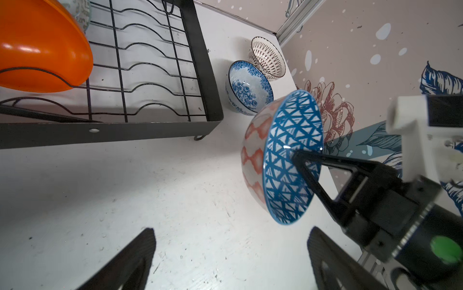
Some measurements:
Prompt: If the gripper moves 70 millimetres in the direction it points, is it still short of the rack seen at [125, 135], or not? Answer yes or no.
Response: Yes

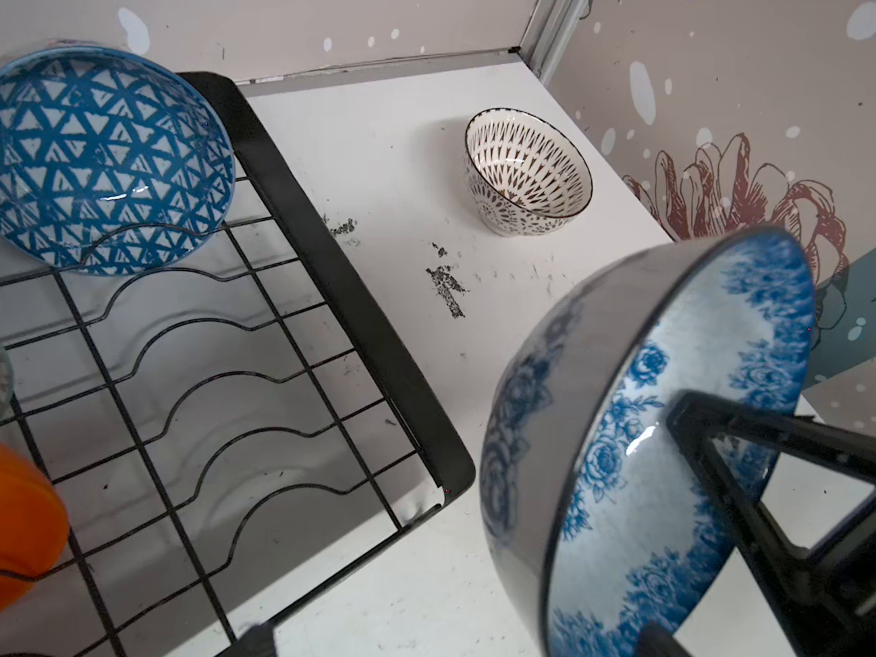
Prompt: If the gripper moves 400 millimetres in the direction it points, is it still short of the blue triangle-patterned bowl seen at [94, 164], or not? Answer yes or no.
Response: No

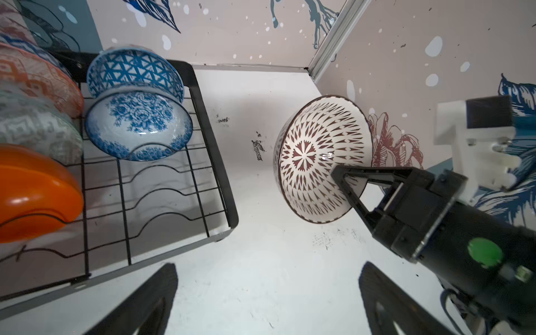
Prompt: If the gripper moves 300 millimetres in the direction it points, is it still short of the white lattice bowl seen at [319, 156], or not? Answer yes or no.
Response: No

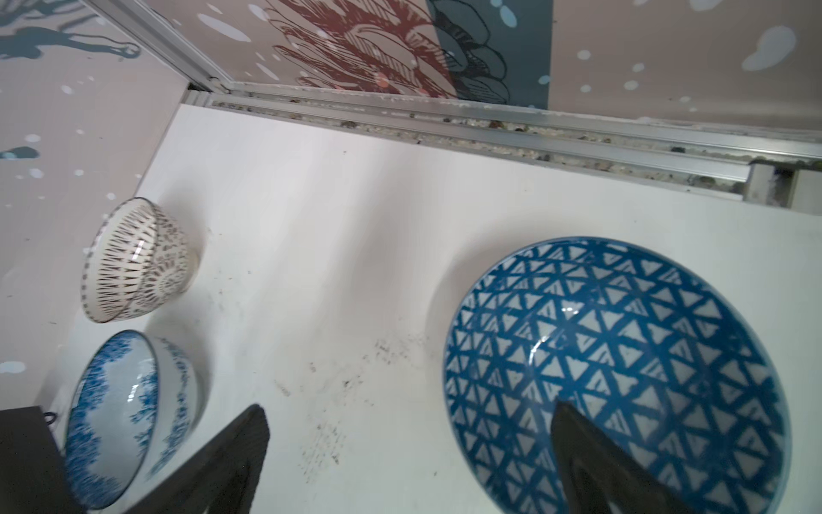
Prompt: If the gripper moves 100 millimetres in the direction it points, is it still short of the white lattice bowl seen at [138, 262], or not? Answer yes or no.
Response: Yes

